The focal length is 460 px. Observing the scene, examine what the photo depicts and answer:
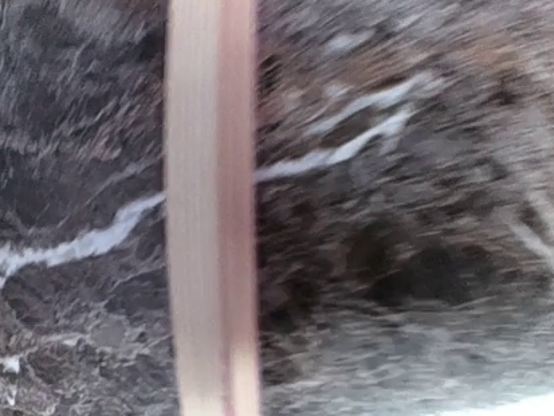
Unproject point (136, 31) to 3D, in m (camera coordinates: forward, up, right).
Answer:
(0.134, 0.055, -0.045)

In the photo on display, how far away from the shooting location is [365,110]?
129 millimetres

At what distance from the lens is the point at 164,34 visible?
0.133 m

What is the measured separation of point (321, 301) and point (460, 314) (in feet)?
0.142

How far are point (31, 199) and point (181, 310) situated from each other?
6.8cm

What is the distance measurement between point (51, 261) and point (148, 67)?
0.071 m

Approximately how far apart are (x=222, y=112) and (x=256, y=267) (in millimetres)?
46

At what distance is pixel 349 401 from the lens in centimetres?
13.6

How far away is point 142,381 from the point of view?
143 mm

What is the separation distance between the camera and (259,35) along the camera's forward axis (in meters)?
0.130

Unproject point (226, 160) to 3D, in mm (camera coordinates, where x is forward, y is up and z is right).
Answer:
(124, 13, -14)

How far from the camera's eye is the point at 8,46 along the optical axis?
5.49 inches

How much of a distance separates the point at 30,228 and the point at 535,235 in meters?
0.166

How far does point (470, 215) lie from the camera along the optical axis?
0.420ft

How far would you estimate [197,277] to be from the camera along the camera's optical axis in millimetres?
123

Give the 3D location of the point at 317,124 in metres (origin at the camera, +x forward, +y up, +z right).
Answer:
(0.131, 0.024, 0.011)

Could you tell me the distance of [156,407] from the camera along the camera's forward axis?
144mm

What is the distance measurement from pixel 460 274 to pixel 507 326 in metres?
0.025
